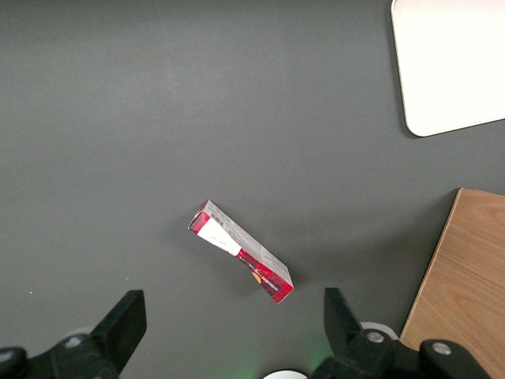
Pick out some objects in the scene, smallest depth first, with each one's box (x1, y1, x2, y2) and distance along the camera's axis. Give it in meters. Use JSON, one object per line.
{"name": "red and white box", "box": [188, 200, 294, 303], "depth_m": 0.515}
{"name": "white tray", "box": [391, 0, 505, 137], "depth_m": 0.558}

